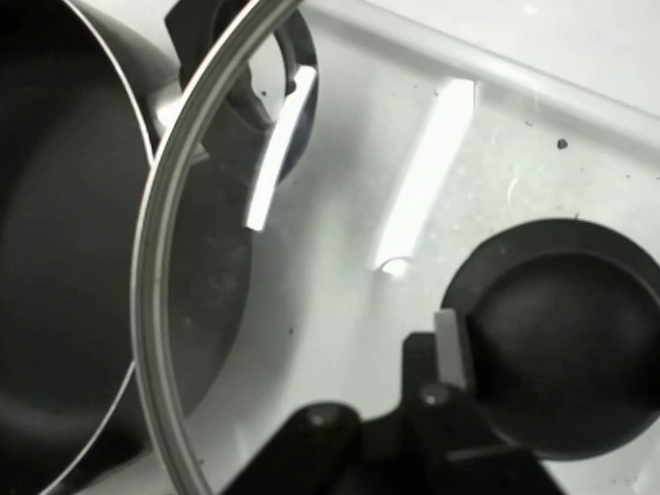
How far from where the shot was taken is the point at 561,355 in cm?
15.2

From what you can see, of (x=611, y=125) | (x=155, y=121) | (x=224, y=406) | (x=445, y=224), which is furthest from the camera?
(x=224, y=406)

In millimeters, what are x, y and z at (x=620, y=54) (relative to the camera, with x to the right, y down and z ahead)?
(133, -89, 323)

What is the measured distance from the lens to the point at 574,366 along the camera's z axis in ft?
0.495

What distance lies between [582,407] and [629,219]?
18.8cm

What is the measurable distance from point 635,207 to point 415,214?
0.104 meters

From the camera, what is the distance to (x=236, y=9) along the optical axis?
0.269 metres

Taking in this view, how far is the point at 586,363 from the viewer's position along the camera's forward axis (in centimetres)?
15.1

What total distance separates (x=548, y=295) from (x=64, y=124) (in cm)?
35.5

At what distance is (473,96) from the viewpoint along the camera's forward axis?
13.61 inches

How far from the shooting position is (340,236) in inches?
14.50

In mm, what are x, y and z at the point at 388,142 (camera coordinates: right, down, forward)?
(29, -52, 361)

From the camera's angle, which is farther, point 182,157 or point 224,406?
point 224,406

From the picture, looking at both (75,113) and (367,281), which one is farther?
(75,113)

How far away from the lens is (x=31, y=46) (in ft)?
1.429

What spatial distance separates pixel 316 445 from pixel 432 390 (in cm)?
2.5

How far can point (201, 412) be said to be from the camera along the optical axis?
39.5 centimetres

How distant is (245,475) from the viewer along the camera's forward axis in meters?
0.106

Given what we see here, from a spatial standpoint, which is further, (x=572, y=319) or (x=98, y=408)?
(x=98, y=408)

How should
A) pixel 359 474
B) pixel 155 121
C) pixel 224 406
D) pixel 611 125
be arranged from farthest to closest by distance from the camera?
pixel 224 406 → pixel 611 125 → pixel 155 121 → pixel 359 474

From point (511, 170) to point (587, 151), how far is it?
0.036 metres

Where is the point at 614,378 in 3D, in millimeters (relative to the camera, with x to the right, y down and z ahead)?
(61, 28, 150)

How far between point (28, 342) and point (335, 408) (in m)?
0.361
